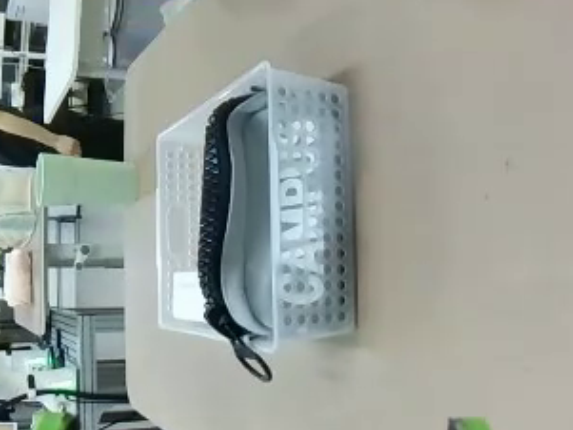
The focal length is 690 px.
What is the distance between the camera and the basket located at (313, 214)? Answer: Approx. 51.2 cm
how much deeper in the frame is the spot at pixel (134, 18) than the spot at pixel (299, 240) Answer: Approx. 305.8 cm
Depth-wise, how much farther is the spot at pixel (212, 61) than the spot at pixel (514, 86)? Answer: Approx. 43.1 cm
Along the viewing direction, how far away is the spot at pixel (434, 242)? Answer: Approx. 43.9 cm
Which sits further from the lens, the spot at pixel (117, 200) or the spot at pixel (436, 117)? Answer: The spot at pixel (117, 200)
